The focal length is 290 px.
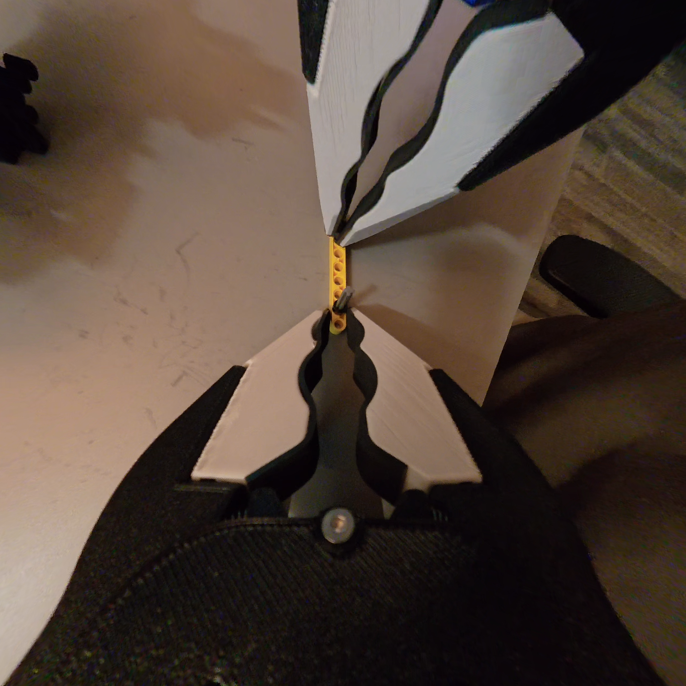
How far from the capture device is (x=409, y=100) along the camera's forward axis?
8.11 inches

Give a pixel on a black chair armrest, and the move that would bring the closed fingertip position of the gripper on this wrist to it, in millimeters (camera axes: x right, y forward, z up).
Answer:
[601,274], offset (291, 172, 62)

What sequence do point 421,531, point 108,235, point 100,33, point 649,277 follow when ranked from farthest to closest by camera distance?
point 649,277 > point 100,33 > point 108,235 > point 421,531

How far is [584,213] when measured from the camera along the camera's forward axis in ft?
4.324

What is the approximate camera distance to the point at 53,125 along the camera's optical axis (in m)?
0.146

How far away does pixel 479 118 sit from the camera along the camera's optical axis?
0.084 m

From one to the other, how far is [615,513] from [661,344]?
99 millimetres

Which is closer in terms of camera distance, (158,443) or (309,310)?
(158,443)

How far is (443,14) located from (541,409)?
1.044 ft

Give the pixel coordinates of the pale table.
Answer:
[148,297]

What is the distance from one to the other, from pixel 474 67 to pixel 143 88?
0.607 ft

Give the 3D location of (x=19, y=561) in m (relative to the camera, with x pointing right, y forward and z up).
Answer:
(-0.119, 0.106, -0.081)

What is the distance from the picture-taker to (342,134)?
0.329 ft

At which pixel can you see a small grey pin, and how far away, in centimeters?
[343,298], 13.3 centimeters

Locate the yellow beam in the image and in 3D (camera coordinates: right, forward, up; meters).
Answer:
[337,276], at (-0.003, 0.154, 0.035)

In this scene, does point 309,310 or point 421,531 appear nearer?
point 421,531

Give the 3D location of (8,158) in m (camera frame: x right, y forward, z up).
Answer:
(-0.156, 0.134, 0.086)

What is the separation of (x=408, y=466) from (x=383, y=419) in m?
0.015

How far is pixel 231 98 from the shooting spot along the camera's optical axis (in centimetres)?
17.4

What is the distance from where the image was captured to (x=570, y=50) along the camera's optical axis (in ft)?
0.223

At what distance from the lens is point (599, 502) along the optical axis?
4.79 inches
